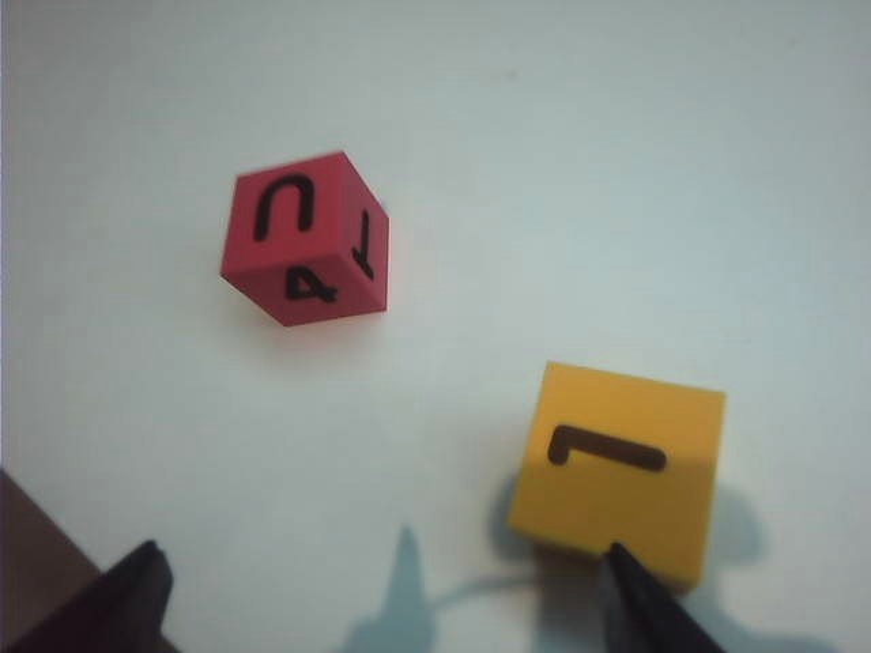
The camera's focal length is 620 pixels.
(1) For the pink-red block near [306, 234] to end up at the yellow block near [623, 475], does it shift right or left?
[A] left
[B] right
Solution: [B] right
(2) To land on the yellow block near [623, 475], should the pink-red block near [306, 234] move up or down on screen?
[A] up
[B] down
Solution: [B] down
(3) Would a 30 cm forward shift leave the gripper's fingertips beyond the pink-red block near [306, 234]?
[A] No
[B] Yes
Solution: [B] Yes
